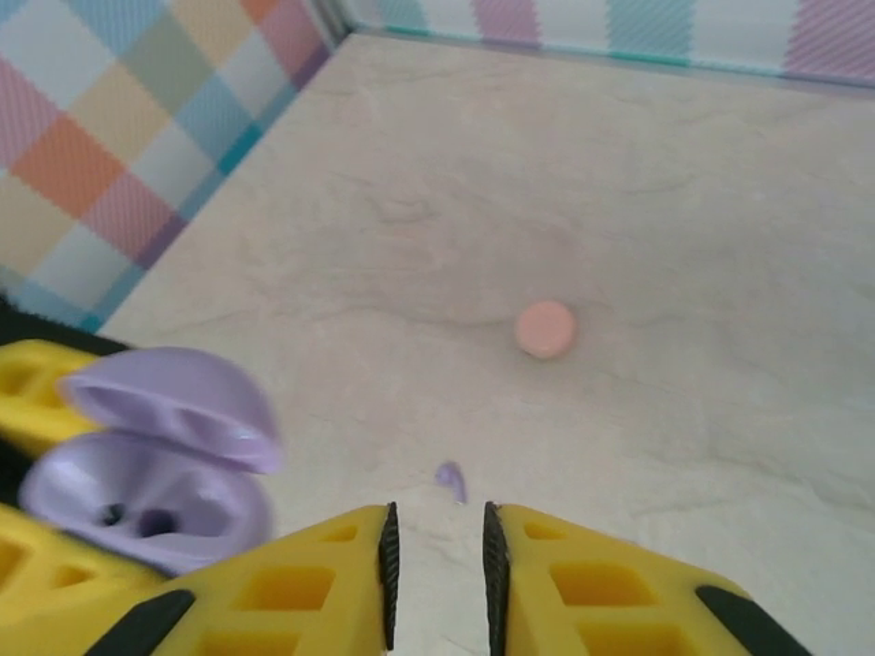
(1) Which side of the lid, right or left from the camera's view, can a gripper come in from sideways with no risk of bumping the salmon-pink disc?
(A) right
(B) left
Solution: B
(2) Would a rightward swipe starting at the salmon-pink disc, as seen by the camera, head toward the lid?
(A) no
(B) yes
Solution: A
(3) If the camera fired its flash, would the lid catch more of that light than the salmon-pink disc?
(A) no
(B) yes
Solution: B
